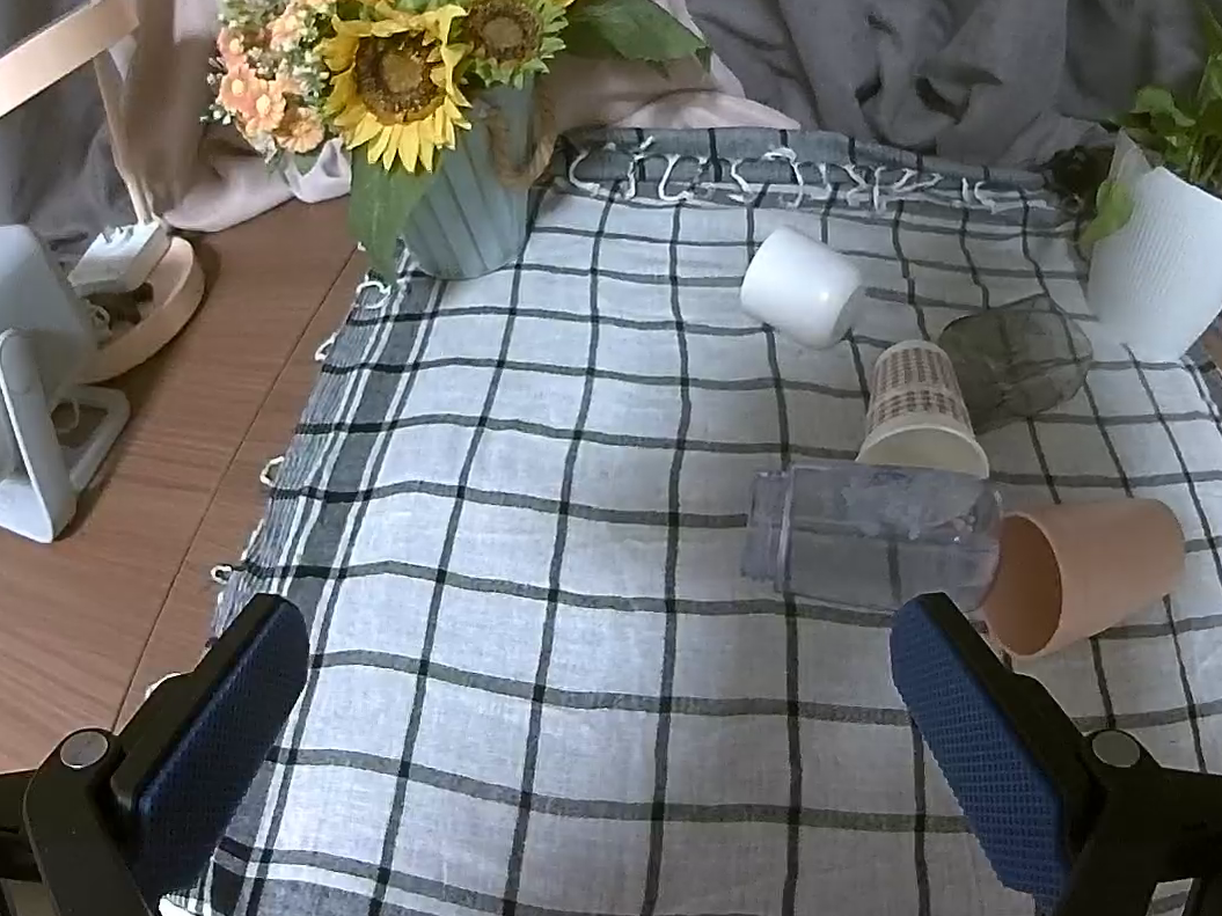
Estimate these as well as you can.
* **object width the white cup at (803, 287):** 7.4 centimeters.
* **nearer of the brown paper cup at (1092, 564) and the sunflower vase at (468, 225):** The brown paper cup.
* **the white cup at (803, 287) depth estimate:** 43.0 centimeters.
